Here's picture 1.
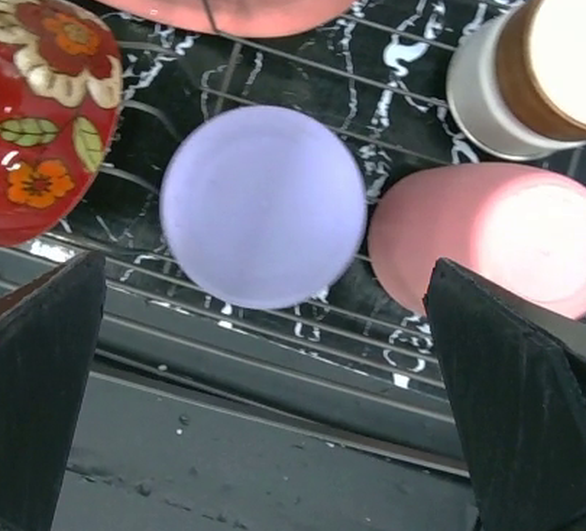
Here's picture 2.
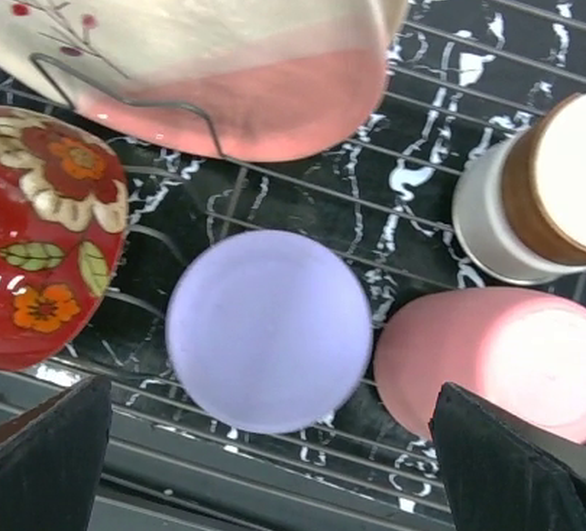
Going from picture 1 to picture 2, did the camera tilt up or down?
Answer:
up
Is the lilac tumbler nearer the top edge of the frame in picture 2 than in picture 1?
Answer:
no
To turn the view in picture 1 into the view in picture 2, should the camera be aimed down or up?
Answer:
up
